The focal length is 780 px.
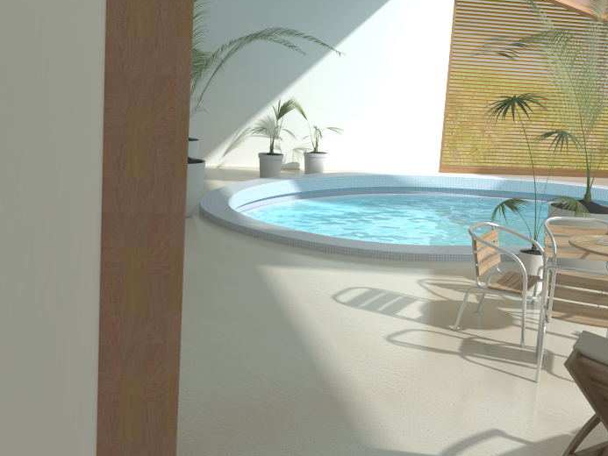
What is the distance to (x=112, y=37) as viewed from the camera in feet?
8.76

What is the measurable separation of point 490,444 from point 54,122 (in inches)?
141

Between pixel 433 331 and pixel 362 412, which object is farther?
pixel 433 331

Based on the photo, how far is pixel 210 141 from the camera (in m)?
13.1

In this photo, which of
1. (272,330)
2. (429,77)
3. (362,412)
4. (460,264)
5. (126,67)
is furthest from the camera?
(429,77)

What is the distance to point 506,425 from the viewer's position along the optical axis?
4156 mm

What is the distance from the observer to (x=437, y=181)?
1337 cm

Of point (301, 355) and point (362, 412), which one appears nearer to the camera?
point (362, 412)

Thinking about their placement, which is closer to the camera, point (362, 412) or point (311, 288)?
point (362, 412)

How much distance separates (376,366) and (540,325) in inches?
45.8

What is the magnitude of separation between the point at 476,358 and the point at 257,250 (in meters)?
3.01

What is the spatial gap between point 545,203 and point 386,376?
30.6 feet

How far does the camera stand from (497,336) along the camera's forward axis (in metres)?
5.55

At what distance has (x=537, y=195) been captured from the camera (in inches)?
534

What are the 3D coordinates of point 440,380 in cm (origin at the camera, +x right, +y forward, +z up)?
(82, 470, -91)

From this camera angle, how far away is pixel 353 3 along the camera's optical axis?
13161 mm

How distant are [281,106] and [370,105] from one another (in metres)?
1.61

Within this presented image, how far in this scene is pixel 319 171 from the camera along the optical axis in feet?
42.8

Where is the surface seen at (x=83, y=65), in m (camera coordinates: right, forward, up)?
(-0.37, 1.30, 0.27)

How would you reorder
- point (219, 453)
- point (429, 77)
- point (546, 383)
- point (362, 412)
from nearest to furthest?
point (219, 453), point (362, 412), point (546, 383), point (429, 77)

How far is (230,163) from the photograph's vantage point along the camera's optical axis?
13.3 m

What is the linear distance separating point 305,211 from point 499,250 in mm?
5970

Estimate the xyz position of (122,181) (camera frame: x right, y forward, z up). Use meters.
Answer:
(-0.65, 2.78, 0.17)
